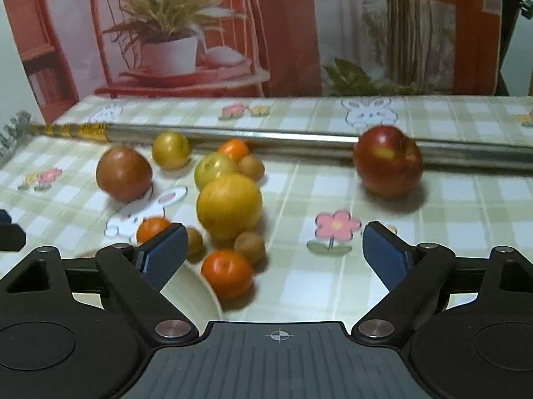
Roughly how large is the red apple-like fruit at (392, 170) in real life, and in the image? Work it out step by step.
True span ≈ 6.8 cm
Edge pixels: (372, 127), (404, 195)
Apparent span = sqrt((404 - 372)^2 + (195 - 127)^2) = 75 px
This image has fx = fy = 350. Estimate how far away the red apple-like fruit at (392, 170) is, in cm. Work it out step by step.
Distance = focal length * true span / apparent span = 350 * 6.8 / 75 = 31.7 cm
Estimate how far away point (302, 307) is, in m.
0.239
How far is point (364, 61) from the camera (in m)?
0.676
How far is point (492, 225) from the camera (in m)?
0.264
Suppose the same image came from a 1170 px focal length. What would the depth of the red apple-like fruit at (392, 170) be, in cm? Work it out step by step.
Distance = focal length * true span / apparent span = 1170 * 6.8 / 75 = 106.1 cm
